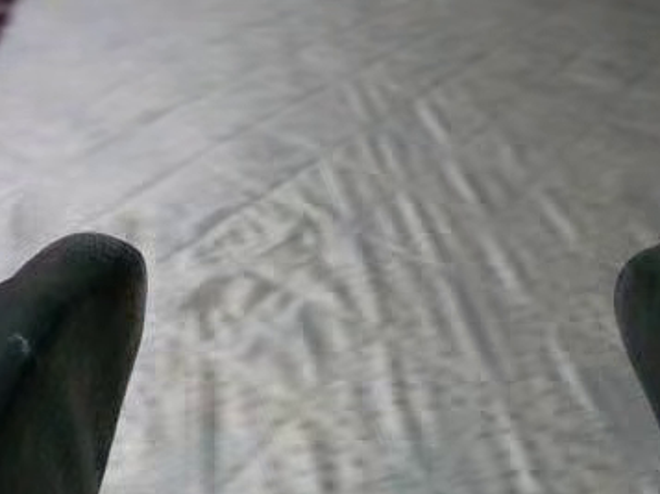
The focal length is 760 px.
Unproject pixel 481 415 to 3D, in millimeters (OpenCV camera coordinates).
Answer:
(102, 114, 511)

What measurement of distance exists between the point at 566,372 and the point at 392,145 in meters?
0.336

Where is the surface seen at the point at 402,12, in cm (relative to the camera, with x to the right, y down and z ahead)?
(10.6, -34.5, 110.3)

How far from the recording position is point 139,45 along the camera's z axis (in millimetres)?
966

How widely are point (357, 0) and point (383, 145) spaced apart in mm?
425

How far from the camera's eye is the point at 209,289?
0.604m

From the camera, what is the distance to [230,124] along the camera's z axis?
0.815 m

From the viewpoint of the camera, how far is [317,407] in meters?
0.512

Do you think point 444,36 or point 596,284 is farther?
point 444,36

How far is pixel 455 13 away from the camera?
1.107 m

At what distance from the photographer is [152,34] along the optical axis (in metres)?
1.000

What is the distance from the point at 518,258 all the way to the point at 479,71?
1.247 ft

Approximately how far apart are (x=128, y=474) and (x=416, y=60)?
26.40 inches

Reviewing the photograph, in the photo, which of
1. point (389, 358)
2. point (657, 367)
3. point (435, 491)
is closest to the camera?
point (657, 367)

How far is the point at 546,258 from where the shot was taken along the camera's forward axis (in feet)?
2.141

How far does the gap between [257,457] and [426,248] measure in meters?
0.256

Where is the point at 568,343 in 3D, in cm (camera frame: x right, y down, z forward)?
(18.0, 7.3, 57.1)

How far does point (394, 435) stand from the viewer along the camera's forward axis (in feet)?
1.627

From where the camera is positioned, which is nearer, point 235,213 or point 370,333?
point 370,333

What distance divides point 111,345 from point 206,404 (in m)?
0.432

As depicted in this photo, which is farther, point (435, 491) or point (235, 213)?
point (235, 213)

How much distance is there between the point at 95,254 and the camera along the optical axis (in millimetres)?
91

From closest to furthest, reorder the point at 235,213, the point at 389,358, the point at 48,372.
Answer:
the point at 48,372, the point at 389,358, the point at 235,213
